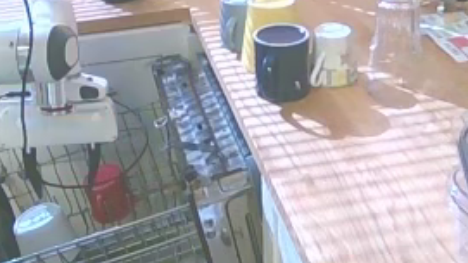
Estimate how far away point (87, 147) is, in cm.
116.3
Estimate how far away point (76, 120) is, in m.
1.15
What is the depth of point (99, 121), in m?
1.15
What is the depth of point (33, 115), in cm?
114.2
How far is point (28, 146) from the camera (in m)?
1.16
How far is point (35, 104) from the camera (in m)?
1.14
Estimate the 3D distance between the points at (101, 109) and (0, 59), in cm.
20.8
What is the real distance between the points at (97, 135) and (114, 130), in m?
0.03
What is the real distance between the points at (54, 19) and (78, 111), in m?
0.18
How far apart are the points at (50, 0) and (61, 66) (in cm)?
12.6
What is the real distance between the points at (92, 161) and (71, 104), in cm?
10.8
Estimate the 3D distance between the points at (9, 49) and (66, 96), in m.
0.15
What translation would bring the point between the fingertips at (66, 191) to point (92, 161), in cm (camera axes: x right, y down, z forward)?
4.9, -5.5, -1.7
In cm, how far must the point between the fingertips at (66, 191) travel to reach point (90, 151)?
9.0
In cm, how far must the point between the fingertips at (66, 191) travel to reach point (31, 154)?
9.1
